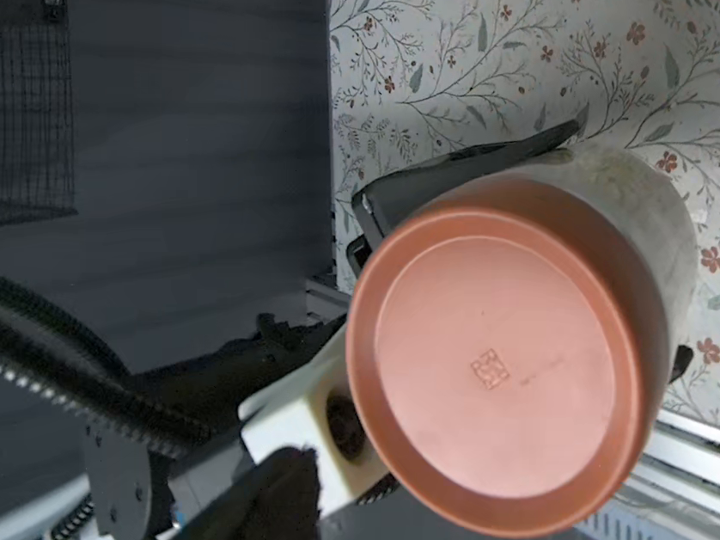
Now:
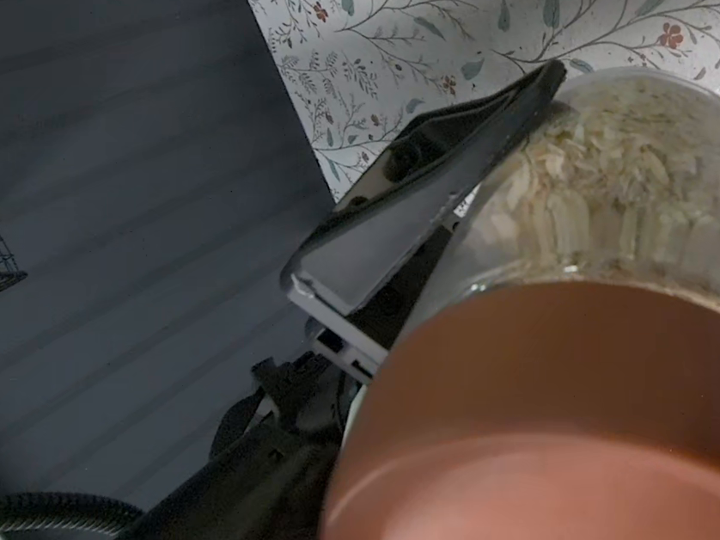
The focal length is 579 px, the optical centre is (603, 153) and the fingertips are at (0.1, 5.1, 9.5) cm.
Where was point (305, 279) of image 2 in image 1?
[370, 199]
